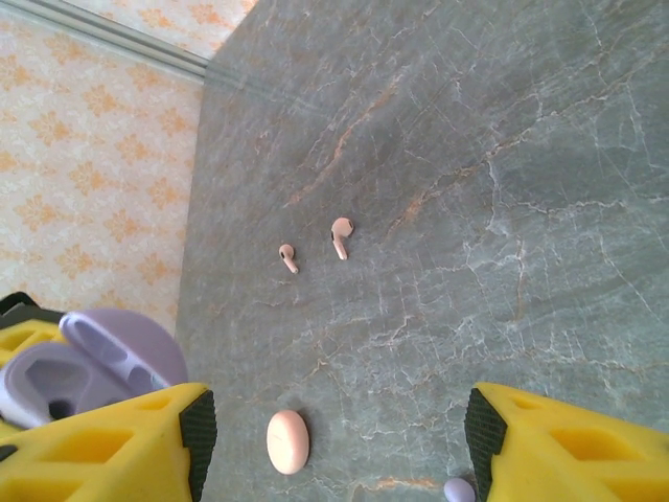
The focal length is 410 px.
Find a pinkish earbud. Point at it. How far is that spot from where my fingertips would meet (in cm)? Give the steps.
Where the fingertips would meet: at (340, 401), depth ≈ 9.3 cm
Pinkish earbud: at (342, 227), depth ≈ 32.1 cm
Ahead = object depth − fingertip depth = 32.1 − 9.3 = 22.8 cm
Right of the fingertips ≈ 0.2 cm
Down from the fingertips ≈ -5.1 cm
Straight-line distance = √(ahead² + right² + down²) = √(22.8² + 0.2² + (-5.1)²) = 23.4 cm
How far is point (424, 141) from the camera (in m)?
0.274
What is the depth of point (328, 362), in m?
0.329
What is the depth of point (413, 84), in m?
0.290
